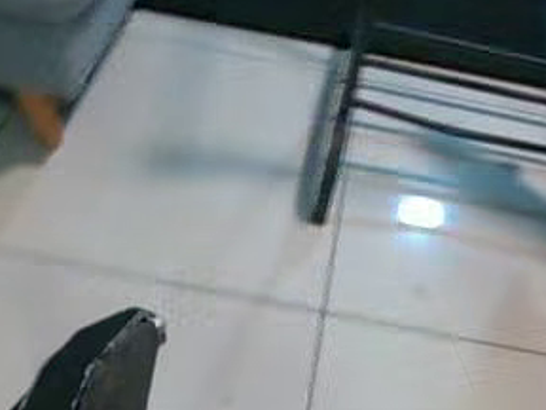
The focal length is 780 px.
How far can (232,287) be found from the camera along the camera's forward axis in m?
0.995

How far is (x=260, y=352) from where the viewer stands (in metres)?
0.937

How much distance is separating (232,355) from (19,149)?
442mm

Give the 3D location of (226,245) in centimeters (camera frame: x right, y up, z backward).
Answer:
(-6.1, -5.5, -104.0)

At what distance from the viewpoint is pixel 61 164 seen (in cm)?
110.8

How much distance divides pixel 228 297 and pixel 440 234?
331 millimetres

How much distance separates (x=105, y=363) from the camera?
3.60 inches

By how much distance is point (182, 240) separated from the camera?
103.6 cm

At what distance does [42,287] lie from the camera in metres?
0.966

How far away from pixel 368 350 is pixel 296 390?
0.110 m

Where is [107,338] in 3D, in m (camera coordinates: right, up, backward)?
(-0.020, -0.016, -0.096)

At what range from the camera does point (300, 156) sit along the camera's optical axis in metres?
1.173

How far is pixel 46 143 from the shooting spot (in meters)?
1.125

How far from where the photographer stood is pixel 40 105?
3.508ft

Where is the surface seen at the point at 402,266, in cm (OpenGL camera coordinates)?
(18.0, -8.5, -105.2)
